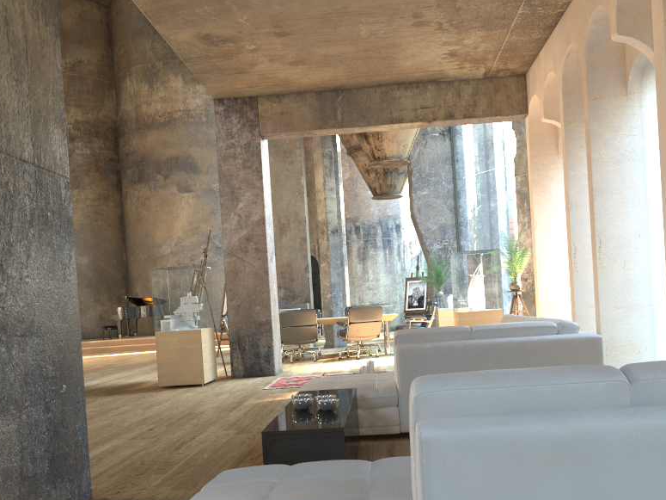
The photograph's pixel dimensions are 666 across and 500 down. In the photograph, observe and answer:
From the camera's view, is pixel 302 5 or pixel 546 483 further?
pixel 302 5

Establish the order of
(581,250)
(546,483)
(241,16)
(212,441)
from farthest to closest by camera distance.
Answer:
1. (581,250)
2. (241,16)
3. (212,441)
4. (546,483)

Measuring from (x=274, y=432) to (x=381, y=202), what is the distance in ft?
68.5

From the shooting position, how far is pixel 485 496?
1.65 metres

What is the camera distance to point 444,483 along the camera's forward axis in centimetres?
166

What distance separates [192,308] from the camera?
25.4 m

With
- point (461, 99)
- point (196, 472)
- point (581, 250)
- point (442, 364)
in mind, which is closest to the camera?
point (196, 472)

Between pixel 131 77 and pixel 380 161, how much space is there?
13.2m

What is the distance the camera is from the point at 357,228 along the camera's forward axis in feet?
78.4

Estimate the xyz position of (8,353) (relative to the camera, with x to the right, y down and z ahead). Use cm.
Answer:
(-133, 43, 310)

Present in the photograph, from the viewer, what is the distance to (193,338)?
31.2 feet

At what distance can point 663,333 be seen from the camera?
28.2 metres

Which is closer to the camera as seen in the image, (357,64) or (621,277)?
(621,277)

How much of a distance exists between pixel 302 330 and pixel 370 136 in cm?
440

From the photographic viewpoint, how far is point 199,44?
8517 mm

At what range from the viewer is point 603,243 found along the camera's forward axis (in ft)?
24.2

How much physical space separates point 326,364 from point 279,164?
6.99m

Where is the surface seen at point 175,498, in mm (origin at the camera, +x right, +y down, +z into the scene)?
(-785, 1237, 3680)

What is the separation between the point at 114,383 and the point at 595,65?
7.54 metres

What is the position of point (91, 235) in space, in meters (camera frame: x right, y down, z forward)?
(-7.95, -0.46, 25.16)

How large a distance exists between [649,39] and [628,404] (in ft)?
18.2

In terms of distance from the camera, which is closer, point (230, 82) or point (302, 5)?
point (302, 5)

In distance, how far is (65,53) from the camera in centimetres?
2536
